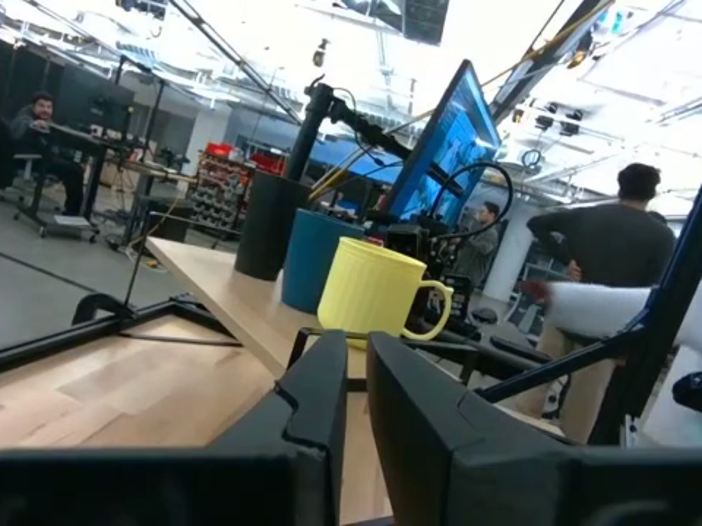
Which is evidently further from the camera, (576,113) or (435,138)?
(576,113)

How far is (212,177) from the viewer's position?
5042 mm

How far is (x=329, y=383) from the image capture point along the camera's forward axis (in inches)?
3.01

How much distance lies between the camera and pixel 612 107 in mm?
4933

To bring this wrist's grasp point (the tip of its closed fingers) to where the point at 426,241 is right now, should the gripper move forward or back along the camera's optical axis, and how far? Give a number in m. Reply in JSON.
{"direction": "forward", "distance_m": 0.460}

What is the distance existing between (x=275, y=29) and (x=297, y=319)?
17.129 ft

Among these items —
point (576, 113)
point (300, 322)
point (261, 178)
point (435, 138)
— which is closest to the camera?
point (300, 322)

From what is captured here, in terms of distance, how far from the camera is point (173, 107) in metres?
5.330

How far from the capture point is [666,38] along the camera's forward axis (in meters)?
3.870

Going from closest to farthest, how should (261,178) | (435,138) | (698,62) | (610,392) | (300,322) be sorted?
(300,322) < (261,178) < (610,392) < (435,138) < (698,62)

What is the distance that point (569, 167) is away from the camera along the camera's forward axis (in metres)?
5.150

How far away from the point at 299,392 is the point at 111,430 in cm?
55.6

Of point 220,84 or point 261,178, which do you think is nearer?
point 261,178

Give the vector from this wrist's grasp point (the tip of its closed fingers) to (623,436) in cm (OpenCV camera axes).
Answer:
(40.1, 23.7, 61.6)

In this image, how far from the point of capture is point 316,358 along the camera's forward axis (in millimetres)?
87

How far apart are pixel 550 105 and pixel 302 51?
8.705 feet

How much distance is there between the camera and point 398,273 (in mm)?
433

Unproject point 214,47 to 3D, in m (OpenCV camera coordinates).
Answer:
(-1.514, -2.384, 5.125)

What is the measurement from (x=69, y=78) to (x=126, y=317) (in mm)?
4288

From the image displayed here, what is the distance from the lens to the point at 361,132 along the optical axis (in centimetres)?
127.4

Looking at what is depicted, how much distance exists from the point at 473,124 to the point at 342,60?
4.169m

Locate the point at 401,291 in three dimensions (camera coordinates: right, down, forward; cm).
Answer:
(4.5, 2.6, 44.0)

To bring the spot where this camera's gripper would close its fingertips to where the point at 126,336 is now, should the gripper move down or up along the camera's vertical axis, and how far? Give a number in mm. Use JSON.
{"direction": "down", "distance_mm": 105}

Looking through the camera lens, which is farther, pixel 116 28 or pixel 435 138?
pixel 116 28

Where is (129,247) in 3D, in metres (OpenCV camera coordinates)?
(-2.064, -0.144, 4.255)

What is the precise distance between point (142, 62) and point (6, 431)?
221.85 inches

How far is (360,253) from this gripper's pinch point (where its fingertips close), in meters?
0.320
